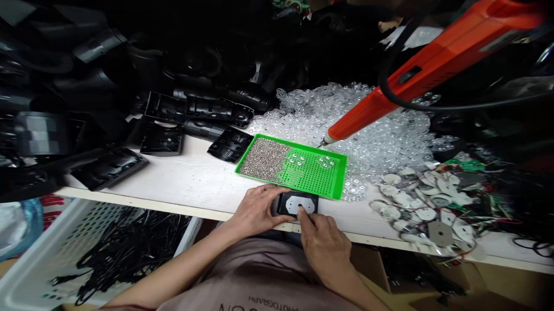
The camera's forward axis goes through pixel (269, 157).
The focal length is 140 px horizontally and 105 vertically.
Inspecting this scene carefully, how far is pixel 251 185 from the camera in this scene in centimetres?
33.8

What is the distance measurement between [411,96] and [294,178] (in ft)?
0.88

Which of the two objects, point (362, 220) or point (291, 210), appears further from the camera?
point (362, 220)

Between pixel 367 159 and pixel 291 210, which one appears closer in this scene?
pixel 291 210

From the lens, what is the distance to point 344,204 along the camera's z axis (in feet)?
1.09

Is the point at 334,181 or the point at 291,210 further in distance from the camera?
the point at 334,181

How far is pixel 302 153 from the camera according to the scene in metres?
0.37

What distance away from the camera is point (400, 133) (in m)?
0.37

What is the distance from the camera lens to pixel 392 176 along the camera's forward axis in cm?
33.3

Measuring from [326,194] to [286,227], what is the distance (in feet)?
0.43

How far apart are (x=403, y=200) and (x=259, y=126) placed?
42.6 centimetres

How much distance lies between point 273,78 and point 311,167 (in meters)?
0.33

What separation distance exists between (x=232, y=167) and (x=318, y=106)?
31.3cm

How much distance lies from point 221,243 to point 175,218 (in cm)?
53.3

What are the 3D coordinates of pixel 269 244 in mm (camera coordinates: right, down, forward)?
(1, 289, 345)

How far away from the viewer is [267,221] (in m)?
0.26

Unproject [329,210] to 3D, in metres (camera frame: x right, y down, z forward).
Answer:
(0.145, 0.169, 0.329)

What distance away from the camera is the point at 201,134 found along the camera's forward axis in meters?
0.35

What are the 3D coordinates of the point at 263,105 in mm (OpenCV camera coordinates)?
(-16, -189, 380)

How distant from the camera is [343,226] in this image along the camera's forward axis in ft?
1.03

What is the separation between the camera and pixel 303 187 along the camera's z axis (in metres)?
0.33
